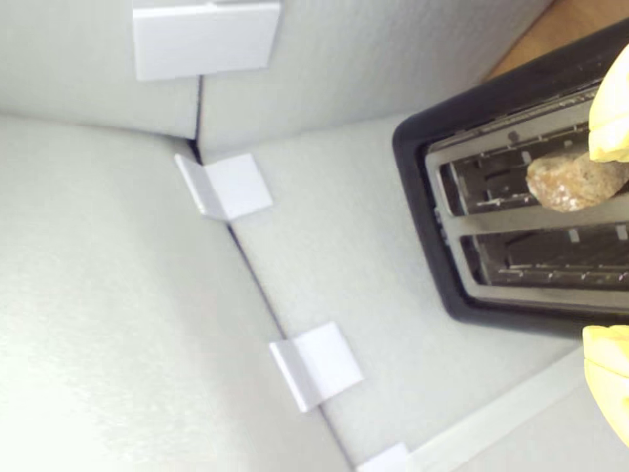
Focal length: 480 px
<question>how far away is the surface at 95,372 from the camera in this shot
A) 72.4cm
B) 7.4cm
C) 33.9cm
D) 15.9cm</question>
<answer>C</answer>
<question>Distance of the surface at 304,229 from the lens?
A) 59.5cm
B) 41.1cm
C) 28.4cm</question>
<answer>A</answer>
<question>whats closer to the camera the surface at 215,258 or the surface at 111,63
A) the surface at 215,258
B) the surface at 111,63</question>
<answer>B</answer>
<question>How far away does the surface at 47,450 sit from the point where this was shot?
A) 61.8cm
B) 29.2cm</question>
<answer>B</answer>
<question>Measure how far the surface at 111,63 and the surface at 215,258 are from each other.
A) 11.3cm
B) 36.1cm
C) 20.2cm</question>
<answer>C</answer>
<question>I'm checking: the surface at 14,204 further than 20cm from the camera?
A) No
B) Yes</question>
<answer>B</answer>
